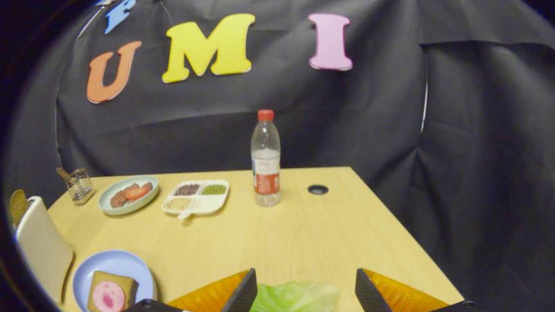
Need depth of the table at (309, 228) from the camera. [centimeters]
39.0

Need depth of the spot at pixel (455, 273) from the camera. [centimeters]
42.9

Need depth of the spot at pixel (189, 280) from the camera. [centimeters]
24.5

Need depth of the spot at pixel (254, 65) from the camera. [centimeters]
70.5

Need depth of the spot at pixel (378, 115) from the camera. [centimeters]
76.3

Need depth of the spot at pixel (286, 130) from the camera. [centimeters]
78.8

